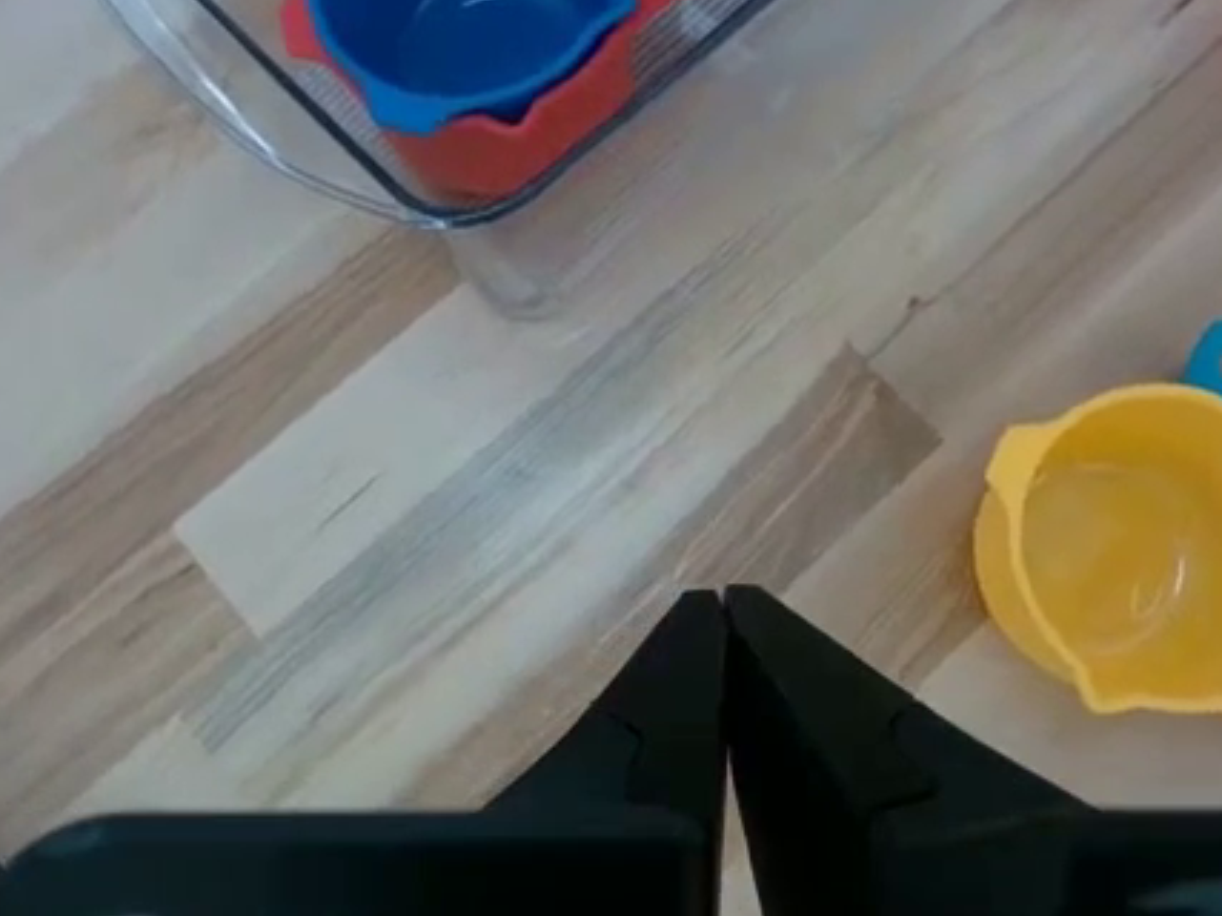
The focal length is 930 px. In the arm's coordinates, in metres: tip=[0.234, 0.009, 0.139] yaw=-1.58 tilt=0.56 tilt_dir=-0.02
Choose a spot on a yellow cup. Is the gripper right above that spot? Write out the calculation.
Yellow cup: at (1140, 562)
Going straight down, the gripper lands at: (669, 650)
Error right in the image ≈ 0.132 m
Error up in the image ≈ 0.023 m
Image right, in the arm's axes = (cos(yaw), sin(yaw)) = (cos(-1.58), sin(-1.58)) = (-0.009, -1.000)
Image up, in the arm's axes = (-sin(yaw), cos(yaw)) = (1.000, -0.009)
Move = error right × image right + error up × image up = 0.132 × (-0.009, -1.000) + 0.023 × (1.000, -0.009) = (0.022, -0.132) m
New position = tip + move = (0.234, 0.009) + (0.022, -0.132) = (0.256, -0.123) m
Length of the move = √(0.022² + (-0.132)²) = 0.134 m
Lined up (within 0.02 m)? 0.134 ≥ 0.02, so no
